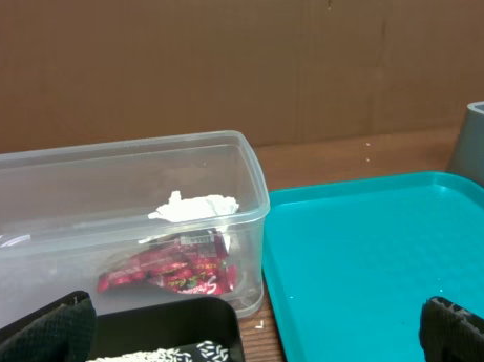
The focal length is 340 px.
The teal tray at (380, 242) — depth, in mm? Digits only.
Answer: 376
Before grasping the teal tray at (380, 242), does the gripper need to go left? Write 1 for yes and 0 for no.
Answer: 0
